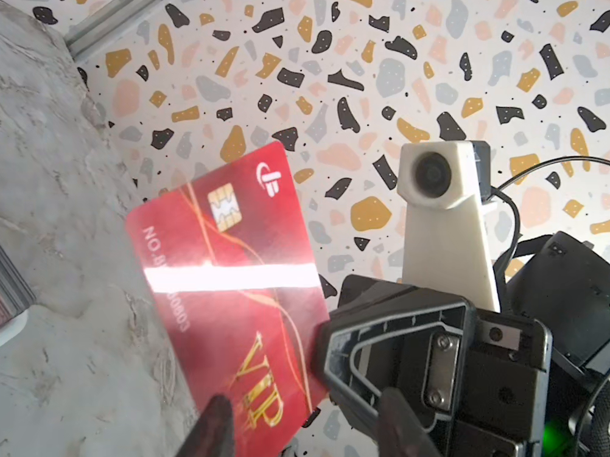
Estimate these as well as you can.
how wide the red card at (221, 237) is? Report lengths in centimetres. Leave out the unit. 4.9
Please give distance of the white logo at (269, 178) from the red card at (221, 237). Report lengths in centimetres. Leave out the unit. 2.2
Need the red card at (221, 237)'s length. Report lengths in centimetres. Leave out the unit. 8.2
